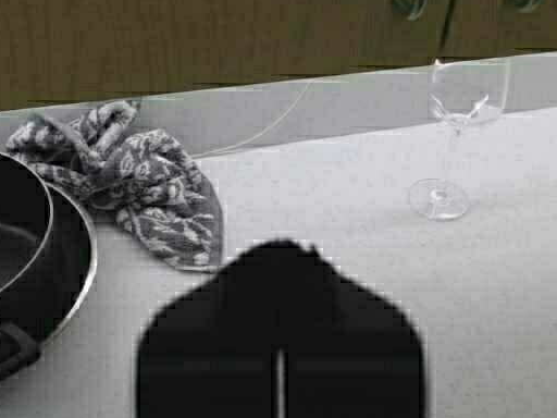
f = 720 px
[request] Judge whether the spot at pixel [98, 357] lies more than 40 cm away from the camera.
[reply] Yes.
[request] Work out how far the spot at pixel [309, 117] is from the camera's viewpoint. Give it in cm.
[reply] 86.7
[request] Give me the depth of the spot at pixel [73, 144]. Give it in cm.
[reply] 72.2
